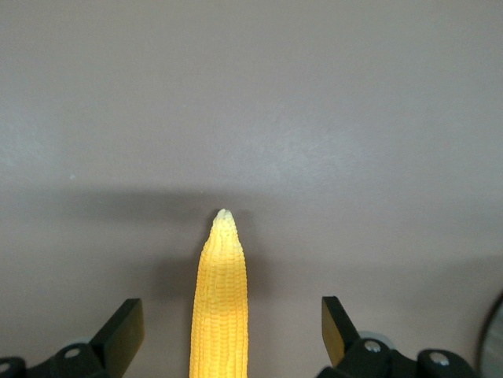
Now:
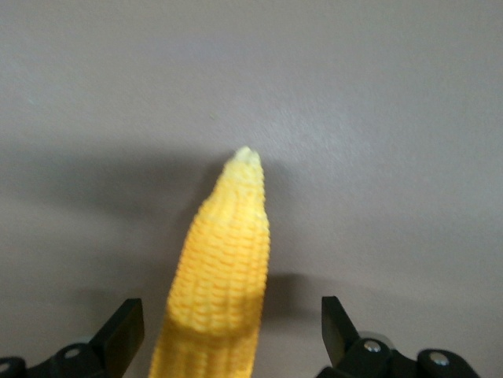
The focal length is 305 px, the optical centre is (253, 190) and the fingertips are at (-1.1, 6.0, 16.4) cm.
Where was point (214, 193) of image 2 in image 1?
[209, 237]
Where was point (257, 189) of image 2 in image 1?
[232, 231]
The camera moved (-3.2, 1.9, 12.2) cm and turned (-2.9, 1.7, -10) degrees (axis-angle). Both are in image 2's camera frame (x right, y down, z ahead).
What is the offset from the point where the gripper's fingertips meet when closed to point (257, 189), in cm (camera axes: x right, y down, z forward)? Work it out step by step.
Match in image 1: (232, 231)
Lens distortion: small
Corrected for the turn = (232, 231) rotated by (2.9, -1.7, 10) degrees = (218, 211)
Disparity in x = 218 - 257 = -39 px
Pixels from centre = 218 - 253 = -35 px
Depth = (focal length · move right - pixels from centre · move ahead) / disparity = (305 · (-3.2) - (-35) · 12.2) / (-39) = (-976 - (-427)) / (-39) = -549 / (-39) = 14.1 cm
Right of the camera = (x - centre x) · depth / focal length = (257 - 253) · 14.1 / 305 = 0.2 cm
Down from the camera = (y - centre y) · depth / focal length = (189 - 190) · 14.1 / 305 = 0.0 cm
From the fingertips = (right, down, depth) - fingertips = (0.2, 0.0, 14.1) - (-1.1, 6.0, 16.4) = (1.3, -6.0, -2.3) cm
Between the fingers? no
